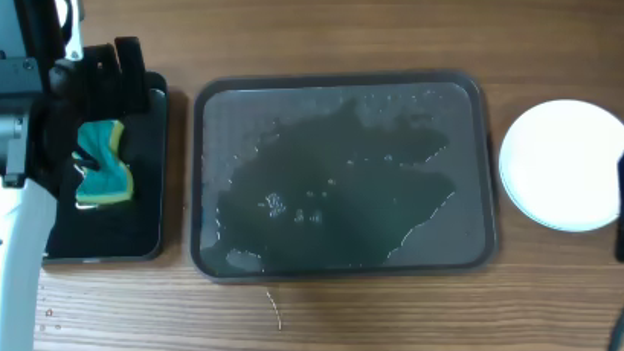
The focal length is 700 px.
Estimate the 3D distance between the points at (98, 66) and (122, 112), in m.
0.045
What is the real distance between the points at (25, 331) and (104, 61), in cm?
27.1
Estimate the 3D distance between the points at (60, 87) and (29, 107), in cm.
8.2
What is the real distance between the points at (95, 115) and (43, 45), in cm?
13.0
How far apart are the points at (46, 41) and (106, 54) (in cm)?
10.7
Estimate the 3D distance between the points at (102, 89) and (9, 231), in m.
0.228
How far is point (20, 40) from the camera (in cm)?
47.6
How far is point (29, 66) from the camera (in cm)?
48.4
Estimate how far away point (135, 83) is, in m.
0.642
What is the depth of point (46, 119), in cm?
45.8
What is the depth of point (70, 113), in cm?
50.0
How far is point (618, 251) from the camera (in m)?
0.474
